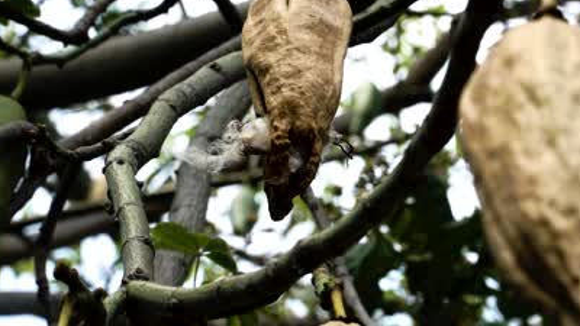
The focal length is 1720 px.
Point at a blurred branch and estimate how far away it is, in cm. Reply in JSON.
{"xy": [197, 181], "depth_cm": 137.5}
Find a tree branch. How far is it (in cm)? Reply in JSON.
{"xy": [148, 148], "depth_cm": 110.4}
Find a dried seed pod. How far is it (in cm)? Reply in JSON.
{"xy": [295, 70], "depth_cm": 87.0}
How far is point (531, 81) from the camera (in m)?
0.729
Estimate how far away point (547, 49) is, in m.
0.739
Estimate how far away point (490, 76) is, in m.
0.741
